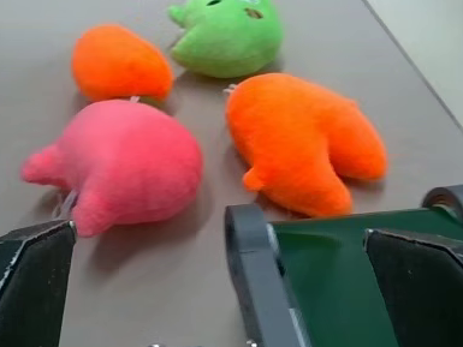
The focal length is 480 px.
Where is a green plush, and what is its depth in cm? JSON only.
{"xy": [232, 37], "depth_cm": 35.9}
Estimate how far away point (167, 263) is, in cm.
28.0
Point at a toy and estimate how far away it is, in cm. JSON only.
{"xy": [301, 136], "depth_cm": 28.2}
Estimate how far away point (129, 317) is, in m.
0.26
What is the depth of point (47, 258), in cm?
8.4
